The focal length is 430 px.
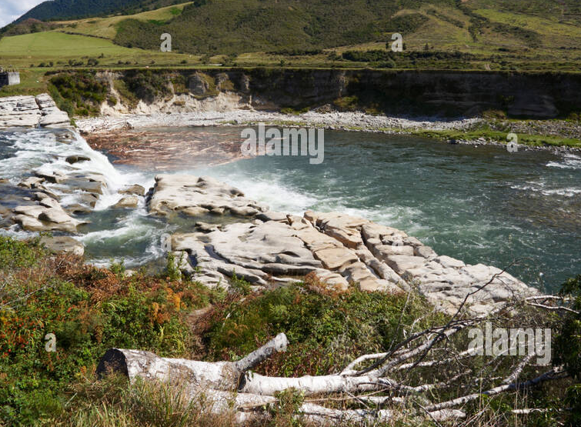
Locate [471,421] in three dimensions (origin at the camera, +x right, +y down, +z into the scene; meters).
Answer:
(2.00, 2.29, 5.00)

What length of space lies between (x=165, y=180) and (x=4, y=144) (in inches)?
637

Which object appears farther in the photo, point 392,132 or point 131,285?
point 392,132

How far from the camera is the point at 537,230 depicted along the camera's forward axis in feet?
73.8

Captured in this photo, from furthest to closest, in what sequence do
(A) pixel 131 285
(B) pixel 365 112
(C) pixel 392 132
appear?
(B) pixel 365 112 → (C) pixel 392 132 → (A) pixel 131 285

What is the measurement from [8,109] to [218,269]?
4084 cm

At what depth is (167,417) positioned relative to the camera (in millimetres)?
4970

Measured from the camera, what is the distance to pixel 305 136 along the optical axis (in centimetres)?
5041

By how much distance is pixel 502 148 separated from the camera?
44.1 m

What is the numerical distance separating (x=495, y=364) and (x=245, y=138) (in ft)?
141

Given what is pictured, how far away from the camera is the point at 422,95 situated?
6090cm

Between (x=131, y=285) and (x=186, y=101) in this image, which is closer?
(x=131, y=285)

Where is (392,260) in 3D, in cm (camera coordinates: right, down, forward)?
(412, 183, 1763)

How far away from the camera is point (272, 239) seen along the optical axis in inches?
722

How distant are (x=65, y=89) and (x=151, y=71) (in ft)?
43.1

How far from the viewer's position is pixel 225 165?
1401 inches

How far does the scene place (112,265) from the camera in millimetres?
13920

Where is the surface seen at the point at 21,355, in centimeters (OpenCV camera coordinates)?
(-465, 241, 750)

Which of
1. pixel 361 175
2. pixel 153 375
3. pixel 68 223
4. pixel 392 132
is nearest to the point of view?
pixel 153 375

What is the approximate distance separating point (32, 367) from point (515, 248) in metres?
19.5

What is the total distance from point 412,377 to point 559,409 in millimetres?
1894

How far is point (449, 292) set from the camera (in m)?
14.9

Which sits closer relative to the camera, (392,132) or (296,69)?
(392,132)
